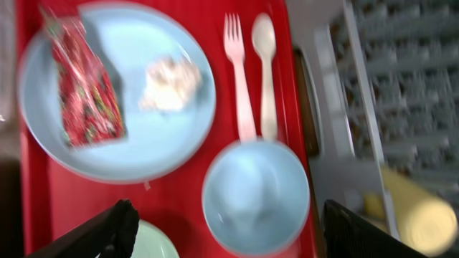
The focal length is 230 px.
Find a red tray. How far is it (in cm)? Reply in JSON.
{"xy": [64, 198], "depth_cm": 22.9}
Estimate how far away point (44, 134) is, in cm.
21.7
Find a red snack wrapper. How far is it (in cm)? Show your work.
Pixel: (90, 110)
Endpoints: (73, 16), (95, 142)
Size in pixels = √((95 - 73)² + (142 - 16)²) = 128 px
Actual size ≈ 12.7 cm
Depth = focal length × actual size / size in pixels = 230 × 12.7 / 128 = 22.8 cm
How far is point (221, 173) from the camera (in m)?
0.270
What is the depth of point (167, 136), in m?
0.260
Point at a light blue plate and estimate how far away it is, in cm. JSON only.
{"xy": [136, 36], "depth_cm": 26.0}
